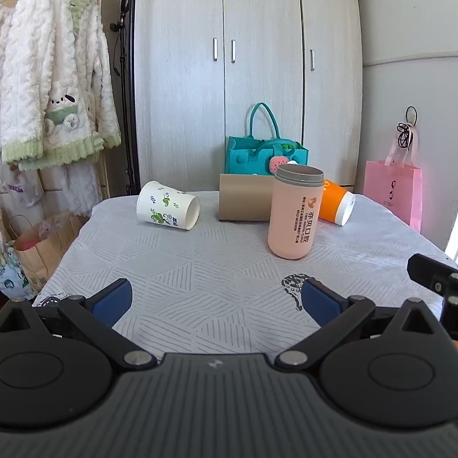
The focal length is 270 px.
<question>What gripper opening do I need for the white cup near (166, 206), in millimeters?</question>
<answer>~57 mm.</answer>
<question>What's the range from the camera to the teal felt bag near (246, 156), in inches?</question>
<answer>~34.2 in.</answer>
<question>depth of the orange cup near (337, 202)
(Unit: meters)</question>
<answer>~0.402 m.</answer>
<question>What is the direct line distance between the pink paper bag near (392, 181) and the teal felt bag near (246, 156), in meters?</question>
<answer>~0.602 m.</answer>
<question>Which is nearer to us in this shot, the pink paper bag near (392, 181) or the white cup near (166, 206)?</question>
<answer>The white cup.</answer>
